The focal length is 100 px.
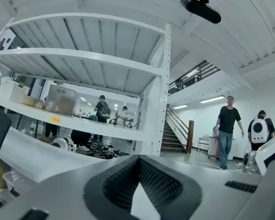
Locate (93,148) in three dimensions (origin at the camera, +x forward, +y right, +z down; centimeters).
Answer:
(204.0, -101.8, 88.3)

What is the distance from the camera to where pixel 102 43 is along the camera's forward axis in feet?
2.928

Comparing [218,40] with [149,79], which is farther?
[218,40]

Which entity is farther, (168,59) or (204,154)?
(204,154)

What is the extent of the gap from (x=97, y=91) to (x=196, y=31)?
5452 mm

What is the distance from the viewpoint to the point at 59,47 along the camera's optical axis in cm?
95.0

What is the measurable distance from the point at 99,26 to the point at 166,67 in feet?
2.318

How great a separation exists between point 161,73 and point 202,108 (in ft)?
14.611

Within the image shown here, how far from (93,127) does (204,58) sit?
7.351ft

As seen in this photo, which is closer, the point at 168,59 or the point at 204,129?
the point at 168,59

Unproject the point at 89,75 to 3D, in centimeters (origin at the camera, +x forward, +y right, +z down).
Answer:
(82.2, -44.9, -32.0)

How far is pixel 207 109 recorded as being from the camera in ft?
12.418

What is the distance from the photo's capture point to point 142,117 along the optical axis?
0.979 meters

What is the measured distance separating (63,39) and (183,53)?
3.900 metres

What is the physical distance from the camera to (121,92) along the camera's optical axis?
1.116 m

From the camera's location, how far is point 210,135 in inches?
133.57

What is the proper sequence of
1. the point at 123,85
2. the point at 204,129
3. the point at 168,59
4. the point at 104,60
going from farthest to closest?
the point at 204,129 > the point at 123,85 > the point at 168,59 > the point at 104,60

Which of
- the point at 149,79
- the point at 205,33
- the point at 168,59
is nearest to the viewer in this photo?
the point at 168,59

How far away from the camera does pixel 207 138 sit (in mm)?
3425

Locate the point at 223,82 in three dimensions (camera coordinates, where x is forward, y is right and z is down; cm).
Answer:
(253.0, 282.8, -89.8)

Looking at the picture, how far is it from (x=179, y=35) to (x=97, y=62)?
5.272 ft

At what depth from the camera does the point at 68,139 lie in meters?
1.074

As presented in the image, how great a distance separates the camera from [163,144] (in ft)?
11.230
